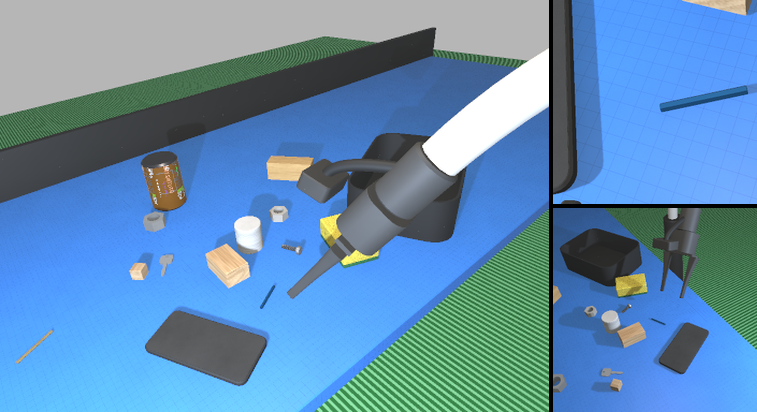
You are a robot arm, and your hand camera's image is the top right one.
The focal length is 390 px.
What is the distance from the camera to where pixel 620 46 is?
0.240 metres

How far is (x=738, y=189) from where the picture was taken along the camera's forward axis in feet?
0.628

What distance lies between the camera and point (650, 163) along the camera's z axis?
0.682 ft

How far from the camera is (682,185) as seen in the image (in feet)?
0.655

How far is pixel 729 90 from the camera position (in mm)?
207

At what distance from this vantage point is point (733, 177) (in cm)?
19.4

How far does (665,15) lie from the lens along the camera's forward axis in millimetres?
240
